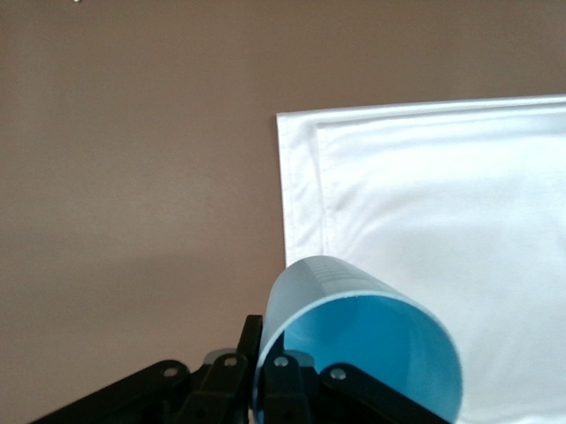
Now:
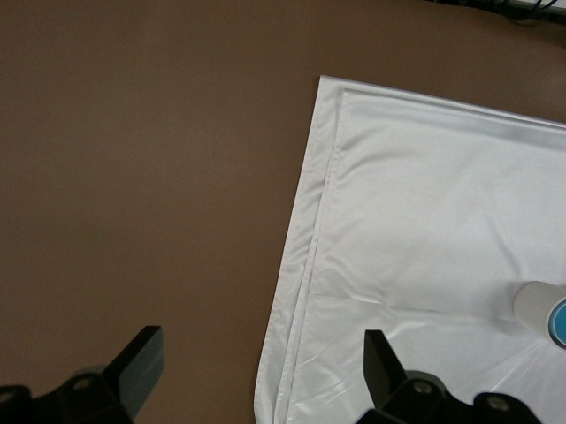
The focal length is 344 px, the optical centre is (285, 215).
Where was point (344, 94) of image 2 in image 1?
[317, 131]
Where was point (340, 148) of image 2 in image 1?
[334, 209]
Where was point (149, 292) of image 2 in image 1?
out of view
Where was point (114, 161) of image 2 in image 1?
[15, 312]
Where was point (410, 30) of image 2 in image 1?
[386, 19]
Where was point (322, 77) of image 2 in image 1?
[279, 116]
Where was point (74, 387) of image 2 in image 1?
on the gripper
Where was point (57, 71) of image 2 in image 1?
out of view
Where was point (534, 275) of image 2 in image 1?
out of view
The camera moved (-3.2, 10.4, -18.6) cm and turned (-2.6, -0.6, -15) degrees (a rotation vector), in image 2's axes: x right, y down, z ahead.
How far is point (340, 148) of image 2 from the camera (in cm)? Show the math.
Match in image 1: (334, 209)
Lens distortion: small
Without the rotation = (334, 209) rotated by (2.6, 0.6, 15) degrees = (340, 207)
Disparity in y = 207 - 148 = 59 px
Pixels from centre = 207 - 215 = -8 px
Depth = (focal length * move down - pixels from centre * move ahead) / disparity = (344 * 10.4 - (-8) * (-18.6)) / 59 = (3577.6 - 148.8) / 59 = 3428.8 / 59 = 58.1 cm
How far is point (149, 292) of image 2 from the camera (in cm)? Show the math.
Match in image 1: out of view, so can't triangulate
Estimated depth: about 60.4 cm
